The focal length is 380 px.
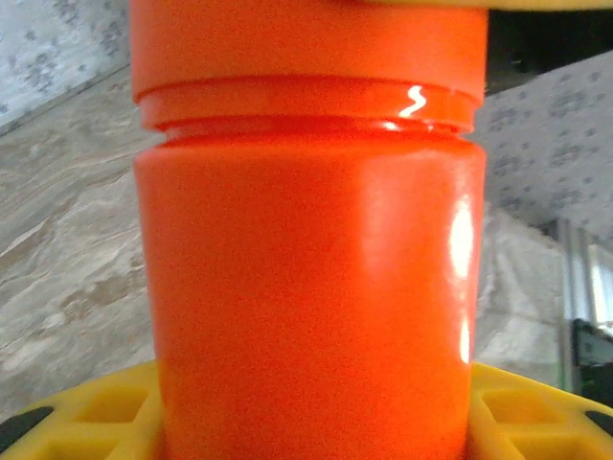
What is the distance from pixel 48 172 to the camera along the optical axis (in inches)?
16.13

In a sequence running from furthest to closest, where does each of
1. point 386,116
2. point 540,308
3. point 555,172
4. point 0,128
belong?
point 555,172
point 540,308
point 0,128
point 386,116

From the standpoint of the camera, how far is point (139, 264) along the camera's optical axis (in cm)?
38.4

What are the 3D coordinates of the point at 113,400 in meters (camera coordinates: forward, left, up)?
(0.068, 0.036, -0.031)

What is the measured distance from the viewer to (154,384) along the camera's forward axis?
0.229 feet

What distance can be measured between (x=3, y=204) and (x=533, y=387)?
1.536ft

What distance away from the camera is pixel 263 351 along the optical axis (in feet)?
0.161

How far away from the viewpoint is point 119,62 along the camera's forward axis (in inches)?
21.78

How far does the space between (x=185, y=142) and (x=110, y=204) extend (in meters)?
0.415

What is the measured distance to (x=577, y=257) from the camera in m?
0.618

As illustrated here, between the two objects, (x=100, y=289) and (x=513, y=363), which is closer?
(x=100, y=289)

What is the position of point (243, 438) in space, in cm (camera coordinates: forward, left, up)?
(5.2, 0.9, -2.9)

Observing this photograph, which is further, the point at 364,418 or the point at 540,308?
the point at 540,308

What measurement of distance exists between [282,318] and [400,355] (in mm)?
17

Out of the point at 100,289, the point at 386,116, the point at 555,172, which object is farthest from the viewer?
the point at 555,172

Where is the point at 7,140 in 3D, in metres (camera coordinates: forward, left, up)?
(0.417, 0.341, 0.101)

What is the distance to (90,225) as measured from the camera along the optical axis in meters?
0.390

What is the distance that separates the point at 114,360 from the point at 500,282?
486 mm

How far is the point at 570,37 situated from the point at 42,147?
1.646ft

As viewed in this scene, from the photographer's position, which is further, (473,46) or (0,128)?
(0,128)

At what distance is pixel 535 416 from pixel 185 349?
0.197 feet

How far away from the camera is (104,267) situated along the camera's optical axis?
1.213 ft

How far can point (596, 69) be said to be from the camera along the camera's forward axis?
0.508 meters
